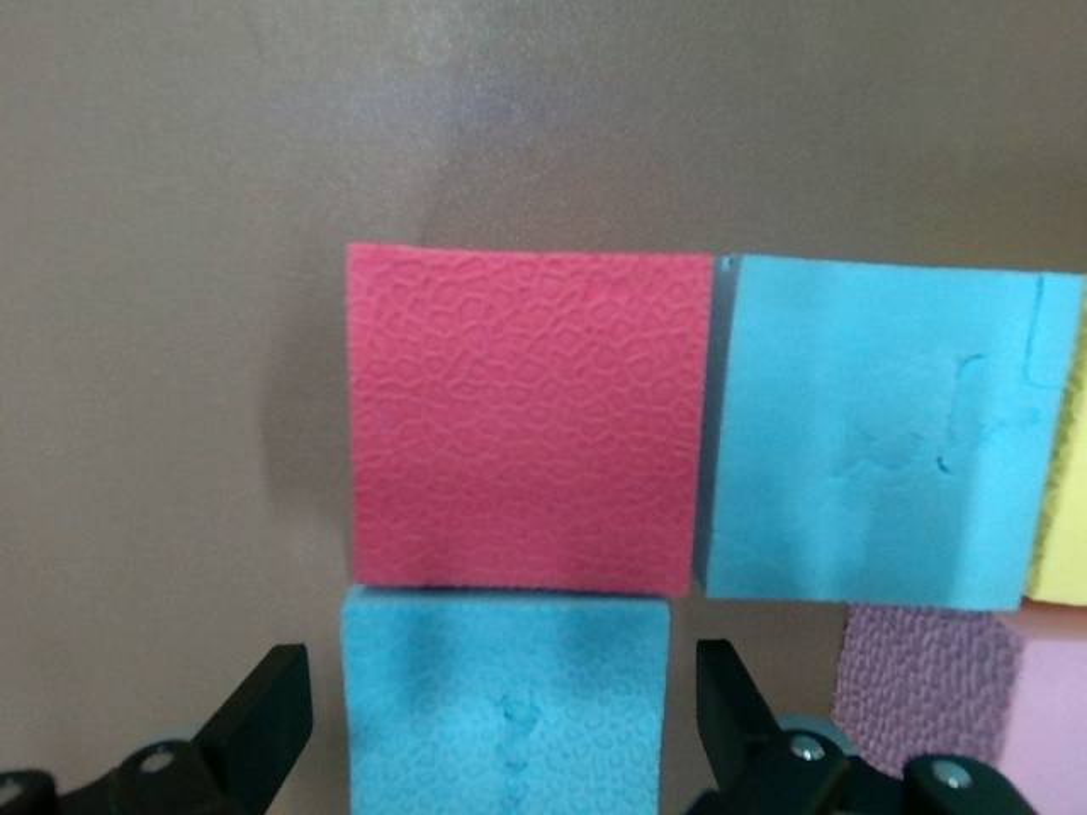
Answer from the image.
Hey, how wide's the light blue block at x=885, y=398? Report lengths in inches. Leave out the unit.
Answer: 2.3
